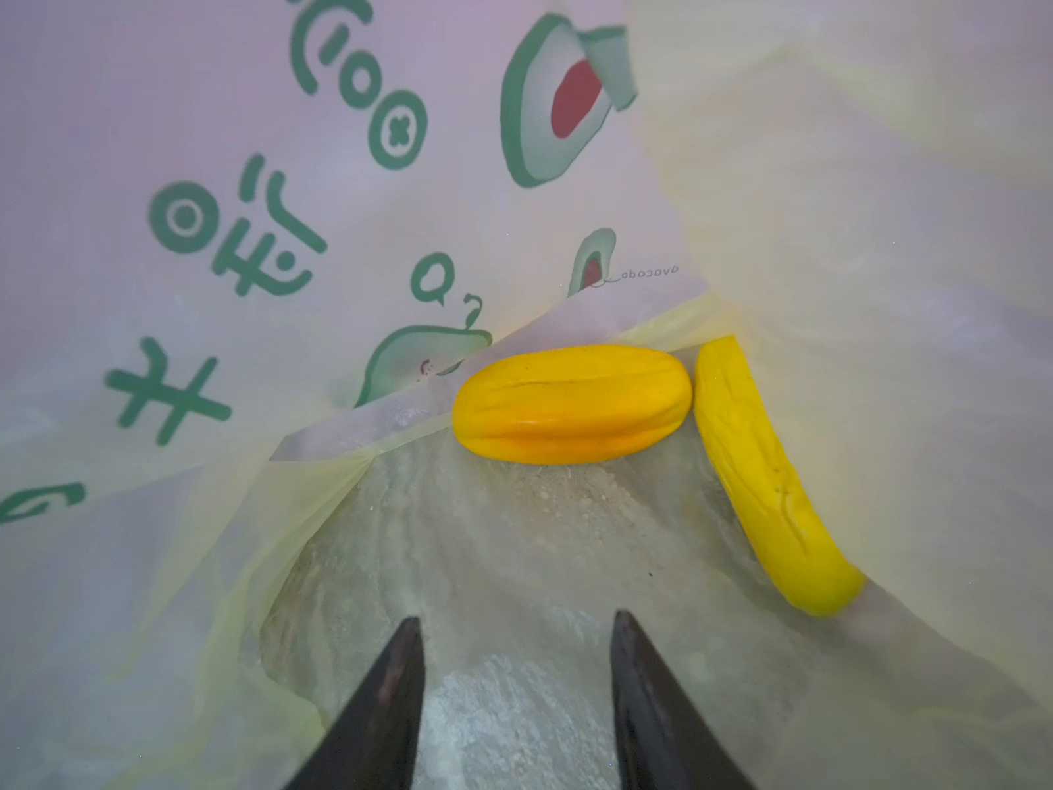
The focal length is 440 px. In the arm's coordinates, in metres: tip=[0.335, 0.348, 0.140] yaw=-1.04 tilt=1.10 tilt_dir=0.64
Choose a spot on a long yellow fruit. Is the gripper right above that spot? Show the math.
Long yellow fruit: at (768, 479)
Going straight down, the gripper lands at: (570, 679)
Offset right in the picture ~ 0.090 m
Offset up in the picture ~ 0.060 m
Picture right, in the arm's axes = (cos(yaw), sin(yaw)) = (cos(-1.04), sin(-1.04)) = (0.506, -0.862)
Picture up, in the arm's axes = (-sin(yaw), cos(yaw)) = (0.862, 0.506)
Move = offset right * picture right + offset up * picture up = 0.090 * (0.506, -0.862) + 0.060 * (0.862, 0.506) = (0.097, -0.047) m
New position = tip + move = (0.335, 0.348) + (0.097, -0.047) = (0.432, 0.301) m
Length of the move = sqrt(0.097**2 + (-0.047)**2) = 0.108 m
Lined up (within 0.02 m)? 0.108 >= 0.02, so no
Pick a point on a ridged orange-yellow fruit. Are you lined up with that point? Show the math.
Ridged orange-yellow fruit: at (568, 403)
Going straight down, the gripper lands at: (570, 679)
Offset right in the picture ~ 0.012 m
Offset up in the picture ~ 0.104 m
Picture right, in the arm's axes = (cos(yaw), sin(yaw)) = (cos(-1.04), sin(-1.04)) = (0.506, -0.862)
Picture up, in the arm's axes = (-sin(yaw), cos(yaw)) = (0.862, 0.506)
Move = offset right * picture right + offset up * picture up = 0.012 * (0.506, -0.862) + 0.104 * (0.862, 0.506) = (0.096, 0.042) m
New position = tip + move = (0.335, 0.348) + (0.096, 0.042) = (0.431, 0.390) m
Length of the move = sqrt(0.096**2 + 0.042**2) = 0.105 m
Lined up (within 0.02 m)? 0.105 >= 0.02, so no
